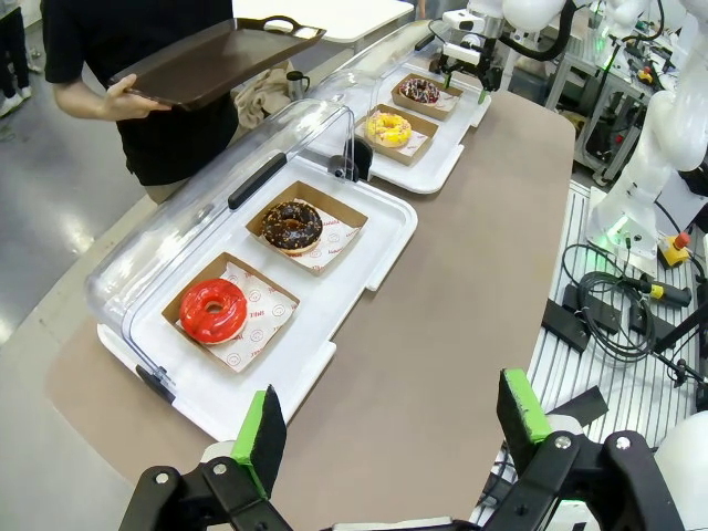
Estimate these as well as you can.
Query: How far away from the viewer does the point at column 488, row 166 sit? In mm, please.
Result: 771
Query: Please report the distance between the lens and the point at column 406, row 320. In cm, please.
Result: 55.5
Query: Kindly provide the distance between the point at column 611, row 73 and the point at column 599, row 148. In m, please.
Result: 0.616
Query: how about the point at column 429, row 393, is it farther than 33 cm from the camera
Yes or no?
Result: Yes
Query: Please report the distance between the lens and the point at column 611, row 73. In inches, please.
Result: 65.8
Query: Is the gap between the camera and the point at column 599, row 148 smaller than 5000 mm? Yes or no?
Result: Yes
